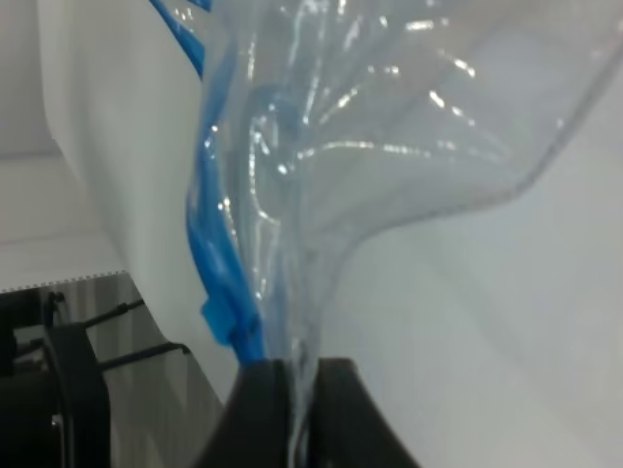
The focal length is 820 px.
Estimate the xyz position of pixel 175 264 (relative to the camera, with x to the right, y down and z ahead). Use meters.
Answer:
(-0.083, 0.018, 0.498)

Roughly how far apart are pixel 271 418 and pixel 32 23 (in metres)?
0.814

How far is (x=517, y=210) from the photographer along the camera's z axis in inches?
8.58

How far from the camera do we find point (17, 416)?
578 mm

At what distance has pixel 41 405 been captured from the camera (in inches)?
23.09

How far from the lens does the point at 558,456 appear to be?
217mm

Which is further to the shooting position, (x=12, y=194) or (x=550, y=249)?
(x=12, y=194)

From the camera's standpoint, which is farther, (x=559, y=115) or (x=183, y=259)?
(x=183, y=259)

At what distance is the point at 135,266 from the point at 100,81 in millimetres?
144

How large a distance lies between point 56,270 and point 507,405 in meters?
1.565

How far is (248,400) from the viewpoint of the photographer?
0.102m

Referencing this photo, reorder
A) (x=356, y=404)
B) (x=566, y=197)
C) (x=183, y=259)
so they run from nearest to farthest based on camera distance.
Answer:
(x=356, y=404), (x=566, y=197), (x=183, y=259)

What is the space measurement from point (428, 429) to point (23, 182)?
1.400 metres

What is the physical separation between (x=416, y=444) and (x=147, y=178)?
0.302 metres

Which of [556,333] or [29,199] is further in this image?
[29,199]

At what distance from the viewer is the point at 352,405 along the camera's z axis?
0.101 meters

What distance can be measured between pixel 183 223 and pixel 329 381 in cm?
37.2

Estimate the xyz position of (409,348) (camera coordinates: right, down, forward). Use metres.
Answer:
(0.032, 0.038, 0.274)

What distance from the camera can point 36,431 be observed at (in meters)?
0.580

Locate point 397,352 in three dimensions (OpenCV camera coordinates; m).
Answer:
(0.029, 0.040, 0.280)

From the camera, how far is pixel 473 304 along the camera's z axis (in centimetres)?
23.9

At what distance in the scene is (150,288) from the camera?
1.824ft

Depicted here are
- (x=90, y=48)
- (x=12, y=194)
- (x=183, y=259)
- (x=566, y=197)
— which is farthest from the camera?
(x=12, y=194)
